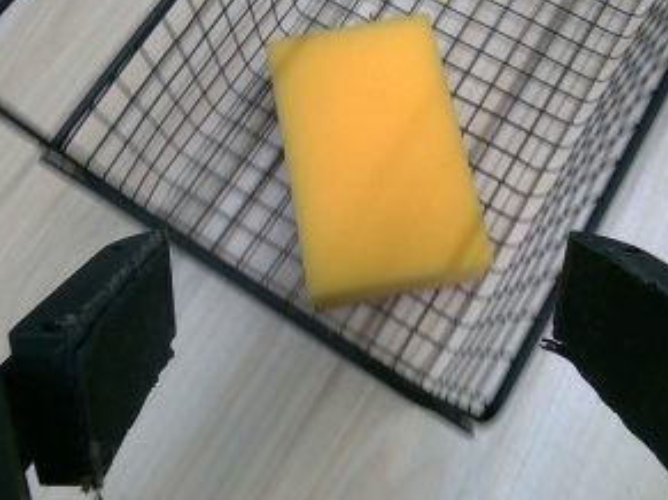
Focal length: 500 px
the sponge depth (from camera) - 19 centimetres
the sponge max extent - 11 centimetres
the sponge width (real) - 7 centimetres
